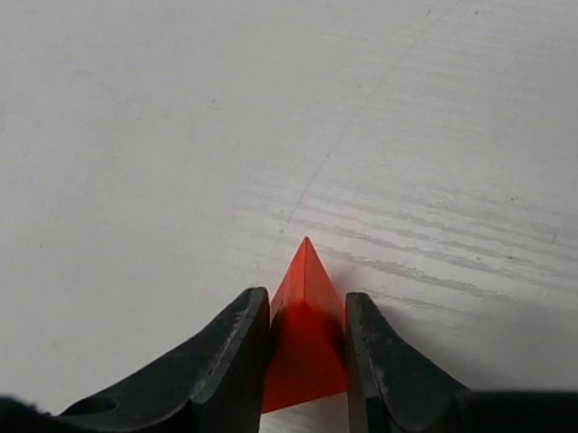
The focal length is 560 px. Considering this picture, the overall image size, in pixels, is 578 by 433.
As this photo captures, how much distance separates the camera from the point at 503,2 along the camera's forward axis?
0.165 m

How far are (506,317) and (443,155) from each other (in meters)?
0.050

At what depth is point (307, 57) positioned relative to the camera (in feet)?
0.602

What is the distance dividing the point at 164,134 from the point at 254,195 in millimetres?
42

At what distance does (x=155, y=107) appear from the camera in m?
0.200

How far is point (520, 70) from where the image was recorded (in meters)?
0.160

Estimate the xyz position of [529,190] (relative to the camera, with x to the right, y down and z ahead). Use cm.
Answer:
(6.8, -0.7, 15.2)

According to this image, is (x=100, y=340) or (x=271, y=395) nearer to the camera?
(x=271, y=395)

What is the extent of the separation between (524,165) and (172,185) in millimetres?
112

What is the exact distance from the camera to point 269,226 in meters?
0.177

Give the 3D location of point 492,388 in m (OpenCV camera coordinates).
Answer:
(0.055, 0.047, 0.146)

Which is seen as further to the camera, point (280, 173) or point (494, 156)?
point (280, 173)

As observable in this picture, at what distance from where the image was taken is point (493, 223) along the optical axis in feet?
0.505

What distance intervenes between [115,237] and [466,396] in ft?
0.573

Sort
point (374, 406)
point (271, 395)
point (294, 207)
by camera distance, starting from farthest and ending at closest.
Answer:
point (294, 207) → point (271, 395) → point (374, 406)

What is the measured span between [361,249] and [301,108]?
0.165 feet

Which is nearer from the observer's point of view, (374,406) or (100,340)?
(374,406)

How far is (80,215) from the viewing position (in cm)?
20.1

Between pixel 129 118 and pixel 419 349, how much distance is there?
12.7cm

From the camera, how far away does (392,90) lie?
172 mm

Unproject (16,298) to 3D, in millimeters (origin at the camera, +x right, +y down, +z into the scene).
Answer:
(-97, 30, 204)

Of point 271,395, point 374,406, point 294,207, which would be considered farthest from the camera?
point 294,207

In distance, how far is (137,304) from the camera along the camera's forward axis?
187 millimetres
